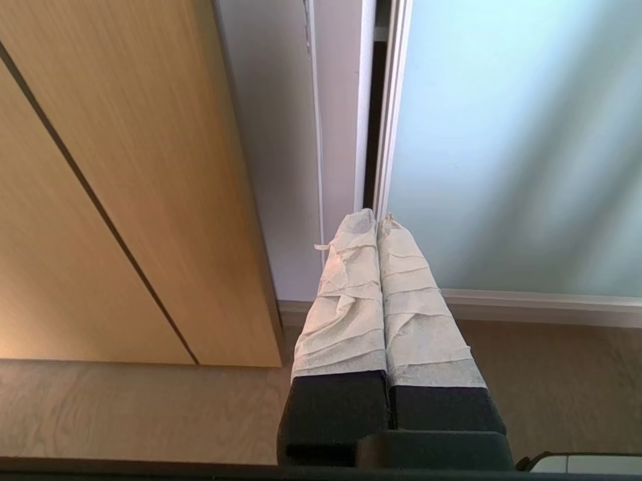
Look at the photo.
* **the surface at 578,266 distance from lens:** 71cm
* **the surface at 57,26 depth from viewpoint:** 31cm
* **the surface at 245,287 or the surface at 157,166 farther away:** the surface at 245,287
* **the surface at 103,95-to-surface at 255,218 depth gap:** 14cm
